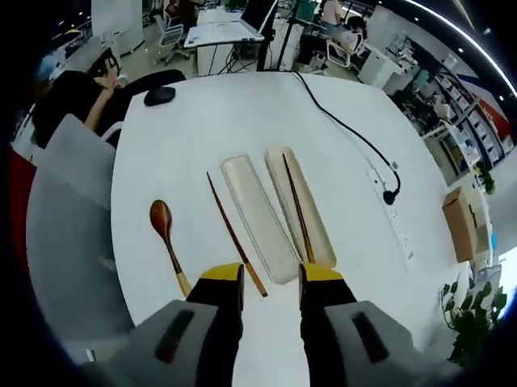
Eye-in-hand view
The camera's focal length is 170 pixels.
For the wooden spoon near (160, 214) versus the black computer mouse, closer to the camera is the wooden spoon.
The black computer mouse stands 1.3 inches high.
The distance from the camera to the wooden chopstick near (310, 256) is 9.9 inches.
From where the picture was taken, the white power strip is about 13.1 inches away.
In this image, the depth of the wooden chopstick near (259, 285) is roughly 9.1 inches.
